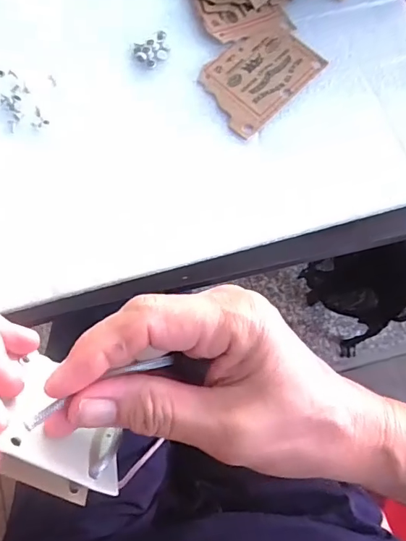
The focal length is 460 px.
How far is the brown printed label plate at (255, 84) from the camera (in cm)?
29.6
